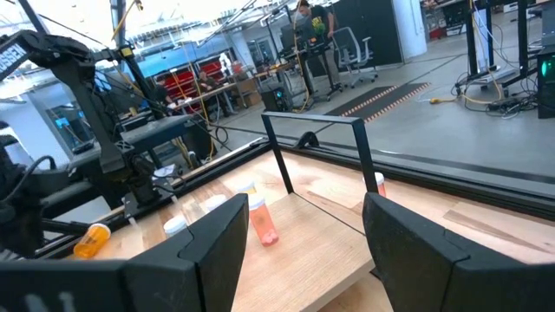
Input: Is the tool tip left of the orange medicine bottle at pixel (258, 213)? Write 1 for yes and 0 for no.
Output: 0
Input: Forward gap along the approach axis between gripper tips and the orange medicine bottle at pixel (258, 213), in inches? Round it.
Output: 8 in
